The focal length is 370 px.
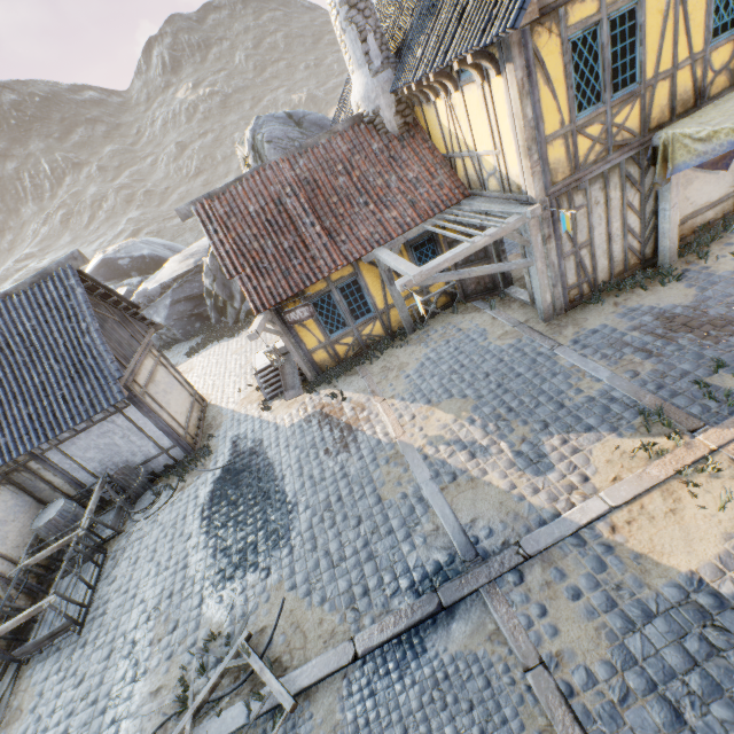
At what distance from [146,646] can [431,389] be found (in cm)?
775

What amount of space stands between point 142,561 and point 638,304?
42.6 feet

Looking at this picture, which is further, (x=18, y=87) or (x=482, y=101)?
(x=18, y=87)

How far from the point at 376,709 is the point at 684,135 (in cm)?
1089

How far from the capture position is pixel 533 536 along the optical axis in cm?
552

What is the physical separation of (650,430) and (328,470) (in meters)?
6.18

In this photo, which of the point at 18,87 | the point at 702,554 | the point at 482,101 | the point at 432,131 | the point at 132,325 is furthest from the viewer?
the point at 18,87

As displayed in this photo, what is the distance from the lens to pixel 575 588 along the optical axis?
4867 mm

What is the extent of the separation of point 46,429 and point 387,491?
8.45m

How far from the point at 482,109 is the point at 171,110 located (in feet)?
306

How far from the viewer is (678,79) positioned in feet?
23.8

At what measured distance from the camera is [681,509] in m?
5.05

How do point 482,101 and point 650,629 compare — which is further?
point 482,101

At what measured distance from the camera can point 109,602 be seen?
26.7 ft

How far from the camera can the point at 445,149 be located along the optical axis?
9812mm

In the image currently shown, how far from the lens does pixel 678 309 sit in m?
7.78

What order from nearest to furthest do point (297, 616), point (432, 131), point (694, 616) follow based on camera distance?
1. point (694, 616)
2. point (297, 616)
3. point (432, 131)

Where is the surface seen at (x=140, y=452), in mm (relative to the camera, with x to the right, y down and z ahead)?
(-6635, 2503, 10750)

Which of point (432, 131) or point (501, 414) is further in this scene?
point (432, 131)

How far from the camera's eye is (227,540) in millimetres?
8078

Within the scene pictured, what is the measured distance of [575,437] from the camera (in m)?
6.52

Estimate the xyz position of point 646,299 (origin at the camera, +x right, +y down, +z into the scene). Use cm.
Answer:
(637, -153, 838)

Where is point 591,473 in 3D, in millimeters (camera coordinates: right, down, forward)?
(3623, 1714, 5930)
